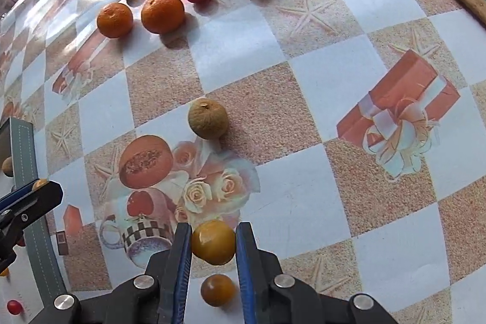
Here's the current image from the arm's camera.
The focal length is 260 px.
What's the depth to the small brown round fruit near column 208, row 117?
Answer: About 163 mm
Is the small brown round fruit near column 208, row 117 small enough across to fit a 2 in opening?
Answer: Yes
